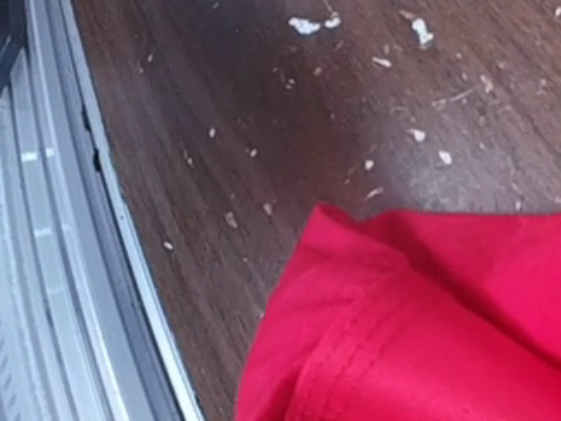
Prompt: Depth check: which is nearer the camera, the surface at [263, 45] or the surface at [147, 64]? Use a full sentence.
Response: The surface at [263, 45] and the surface at [147, 64] differ in depth, and the closer of them is the surface at [263, 45].

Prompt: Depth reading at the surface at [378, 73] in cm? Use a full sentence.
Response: The estimated depth of the surface at [378, 73] from the camera is 12.6 centimeters.

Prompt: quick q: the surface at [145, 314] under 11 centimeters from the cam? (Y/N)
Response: N

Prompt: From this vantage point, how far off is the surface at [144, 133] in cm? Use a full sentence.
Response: The surface at [144, 133] sits 19.9 centimeters from the camera.

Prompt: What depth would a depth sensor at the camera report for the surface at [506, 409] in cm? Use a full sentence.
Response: Relative to the camera, the surface at [506, 409] sits at a depth of 7.1 centimeters.

